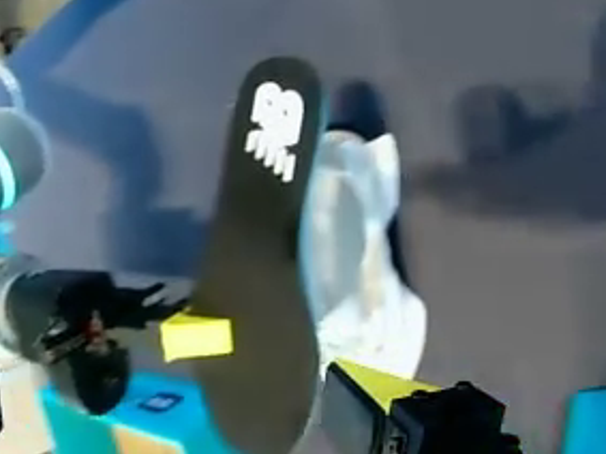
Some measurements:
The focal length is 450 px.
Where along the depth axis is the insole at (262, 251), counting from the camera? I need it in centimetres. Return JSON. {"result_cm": 26.2}
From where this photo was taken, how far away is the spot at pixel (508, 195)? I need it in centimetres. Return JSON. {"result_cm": 39.5}
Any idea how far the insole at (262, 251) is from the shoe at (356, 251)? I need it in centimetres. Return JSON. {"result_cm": 11.5}
